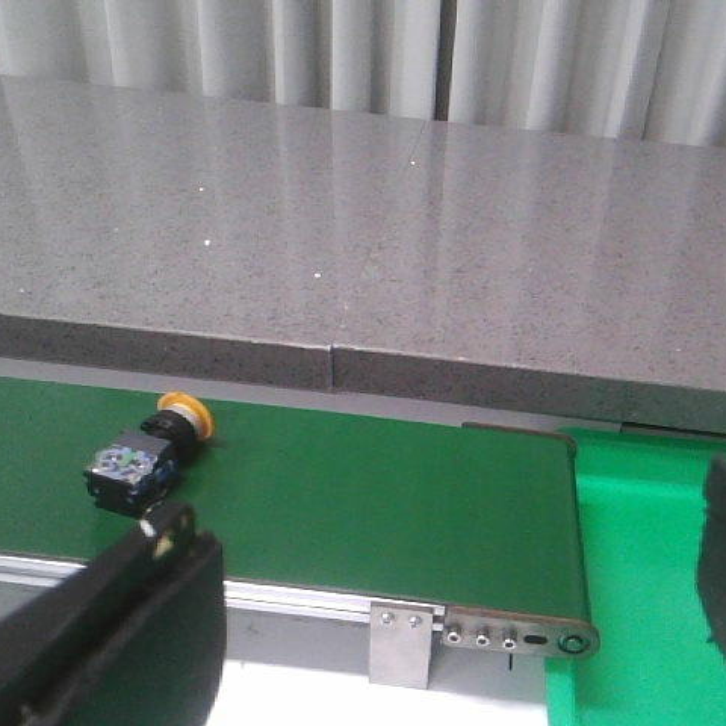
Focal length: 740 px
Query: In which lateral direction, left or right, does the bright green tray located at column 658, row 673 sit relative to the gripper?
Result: right
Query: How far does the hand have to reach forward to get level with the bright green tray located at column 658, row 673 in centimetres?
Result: about 25.2 cm
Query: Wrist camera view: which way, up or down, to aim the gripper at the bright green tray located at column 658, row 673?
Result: down
